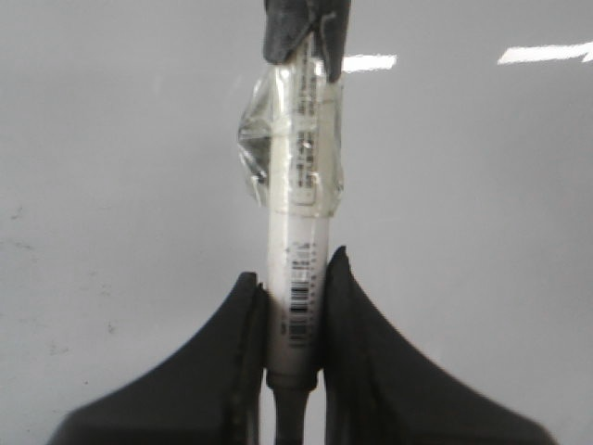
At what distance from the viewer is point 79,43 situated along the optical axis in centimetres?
19.2

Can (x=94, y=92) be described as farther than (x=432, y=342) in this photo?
No

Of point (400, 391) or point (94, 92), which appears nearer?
point (400, 391)

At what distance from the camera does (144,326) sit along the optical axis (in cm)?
22.6

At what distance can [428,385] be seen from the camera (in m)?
0.073

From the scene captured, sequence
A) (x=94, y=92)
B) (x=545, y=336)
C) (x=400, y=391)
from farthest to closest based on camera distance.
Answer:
1. (x=545, y=336)
2. (x=94, y=92)
3. (x=400, y=391)

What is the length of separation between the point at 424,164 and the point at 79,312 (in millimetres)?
184

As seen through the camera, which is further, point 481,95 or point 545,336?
point 545,336

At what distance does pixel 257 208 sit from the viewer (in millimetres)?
220

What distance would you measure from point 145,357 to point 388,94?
178 mm

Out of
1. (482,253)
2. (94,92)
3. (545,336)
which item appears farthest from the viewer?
(545,336)

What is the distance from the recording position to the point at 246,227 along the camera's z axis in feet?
0.729

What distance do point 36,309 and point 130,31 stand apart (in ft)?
0.440

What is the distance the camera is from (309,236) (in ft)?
0.357

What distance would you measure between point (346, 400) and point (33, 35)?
0.188m

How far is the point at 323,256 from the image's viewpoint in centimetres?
11.1

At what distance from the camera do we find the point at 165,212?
214mm

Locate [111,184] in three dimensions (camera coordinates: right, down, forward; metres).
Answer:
(-0.084, -0.008, 0.207)

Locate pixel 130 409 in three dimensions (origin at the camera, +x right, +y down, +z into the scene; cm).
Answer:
(-2.2, 2.7, 6.0)

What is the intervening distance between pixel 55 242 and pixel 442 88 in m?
0.197

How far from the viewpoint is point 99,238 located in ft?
0.694

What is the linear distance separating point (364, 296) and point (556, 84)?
0.192m

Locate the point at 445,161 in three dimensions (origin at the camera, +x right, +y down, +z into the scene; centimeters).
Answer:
(7.6, -2.1, 23.5)
